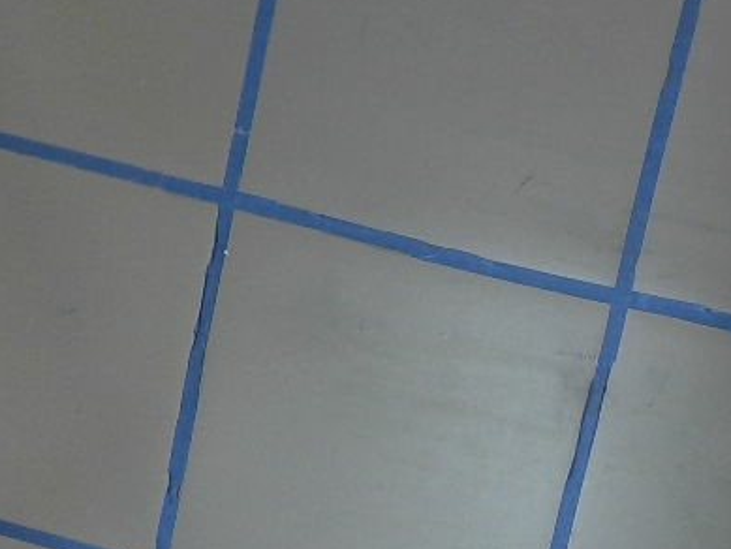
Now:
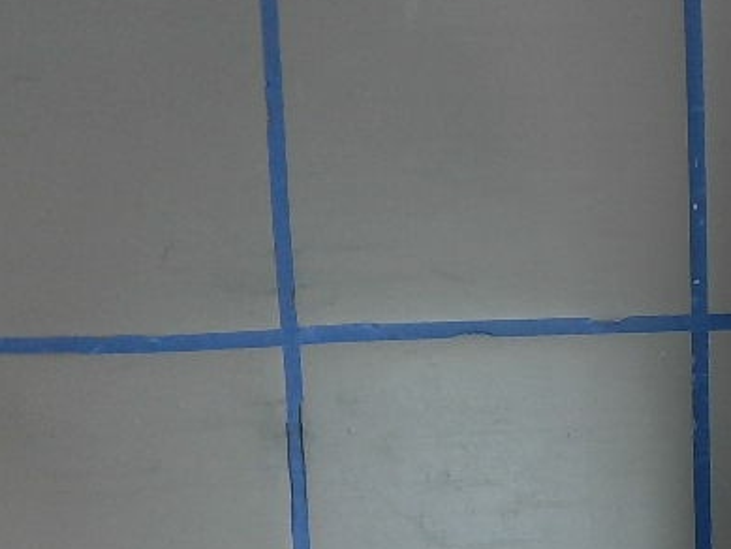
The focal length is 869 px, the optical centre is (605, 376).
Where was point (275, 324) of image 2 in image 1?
[610, 281]
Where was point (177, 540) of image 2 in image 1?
[451, 462]
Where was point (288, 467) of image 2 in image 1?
[580, 422]
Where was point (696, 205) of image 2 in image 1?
out of view
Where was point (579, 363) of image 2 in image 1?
out of view
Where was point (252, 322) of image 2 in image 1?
[589, 273]
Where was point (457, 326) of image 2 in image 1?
out of view
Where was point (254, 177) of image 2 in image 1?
[634, 132]
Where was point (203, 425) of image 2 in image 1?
[510, 359]
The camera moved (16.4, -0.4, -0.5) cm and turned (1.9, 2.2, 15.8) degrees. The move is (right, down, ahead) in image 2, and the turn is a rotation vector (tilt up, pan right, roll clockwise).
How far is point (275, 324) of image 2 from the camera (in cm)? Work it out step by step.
Same point in image 1: (610, 281)
Lens distortion: small
With the camera's turn undone = (610, 281) rotated by (-1.9, -2.2, -15.8) degrees = (555, 316)
Disparity in x = 555 - 275 = 280 px
Pixels from centre = 555 - 605 = -50 px
Depth = (focal length * move right - pixels from centre * move ahead) / disparity = (869 * 16.4 - (-50) * (-0.5)) / 280 = (14251.6 - 25) / 280 = 14226.6 / 280 = 50.8 cm
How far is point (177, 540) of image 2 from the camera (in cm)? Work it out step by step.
Same point in image 1: (451, 462)
Lens distortion: small
With the camera's turn undone = (451, 462) rotated by (-1.9, -2.2, -15.8) degrees = (450, 535)
Disparity in x = 450 - 177 = 273 px
Pixels from centre = 450 - 605 = -155 px
Depth = (focal length * move right - pixels from centre * move ahead) / disparity = (869 * 16.4 - (-155) * (-0.5)) / 273 = (14251.6 - 77.5) / 273 = 14174.1 / 273 = 51.9 cm
